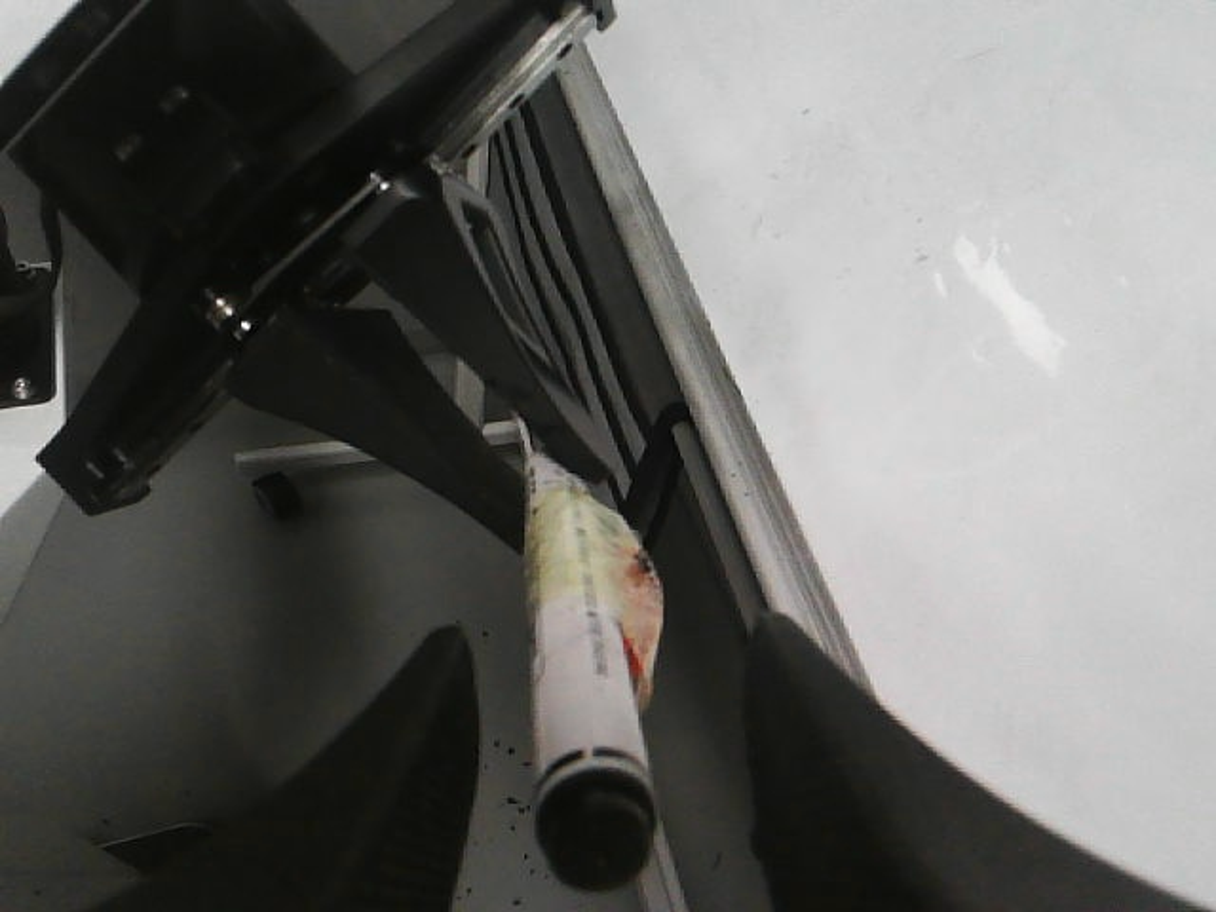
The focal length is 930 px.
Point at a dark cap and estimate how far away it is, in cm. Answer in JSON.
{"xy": [593, 823], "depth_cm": 9.9}
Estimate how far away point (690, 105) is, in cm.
39.3
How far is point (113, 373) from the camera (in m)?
0.193
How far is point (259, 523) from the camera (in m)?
1.261
